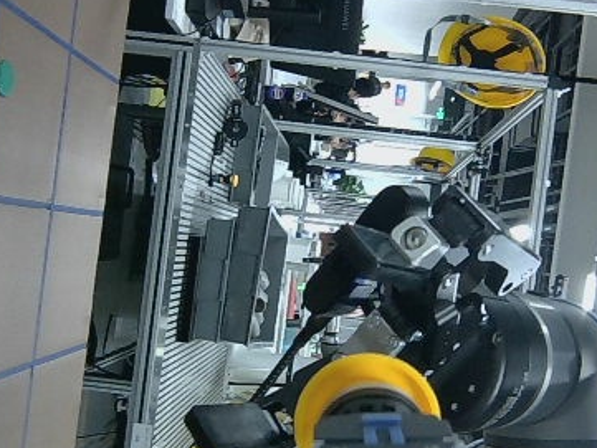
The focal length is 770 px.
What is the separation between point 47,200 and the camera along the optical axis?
3.800 feet

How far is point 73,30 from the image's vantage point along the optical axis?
1.192 meters

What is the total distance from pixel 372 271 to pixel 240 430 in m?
0.098

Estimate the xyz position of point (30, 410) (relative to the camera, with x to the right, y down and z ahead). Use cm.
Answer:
(-40.8, 28.6, 117.5)

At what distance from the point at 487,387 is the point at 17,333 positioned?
0.924 metres

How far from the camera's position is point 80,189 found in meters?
1.284

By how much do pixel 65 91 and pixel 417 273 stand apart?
95.9 centimetres

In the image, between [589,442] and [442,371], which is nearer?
[442,371]

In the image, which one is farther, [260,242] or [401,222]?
[260,242]

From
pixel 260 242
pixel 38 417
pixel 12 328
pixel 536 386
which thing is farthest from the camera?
pixel 260 242

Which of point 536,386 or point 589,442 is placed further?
point 589,442

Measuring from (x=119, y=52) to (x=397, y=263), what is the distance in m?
1.175

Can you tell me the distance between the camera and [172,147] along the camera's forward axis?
79.96 inches

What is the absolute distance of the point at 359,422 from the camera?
15.8 centimetres

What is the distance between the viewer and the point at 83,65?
48.99 inches

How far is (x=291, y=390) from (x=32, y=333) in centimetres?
95.2

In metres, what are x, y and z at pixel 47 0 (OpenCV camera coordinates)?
(-0.347, -0.308, 1.088)

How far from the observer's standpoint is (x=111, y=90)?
1.388 meters

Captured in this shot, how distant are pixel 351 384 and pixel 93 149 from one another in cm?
120.0

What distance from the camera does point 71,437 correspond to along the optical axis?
1.373 metres

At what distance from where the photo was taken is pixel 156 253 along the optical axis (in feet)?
6.546

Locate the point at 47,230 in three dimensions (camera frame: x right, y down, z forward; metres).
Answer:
(-0.377, 0.011, 1.168)

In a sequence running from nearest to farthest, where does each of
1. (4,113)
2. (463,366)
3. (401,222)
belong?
(463,366), (401,222), (4,113)
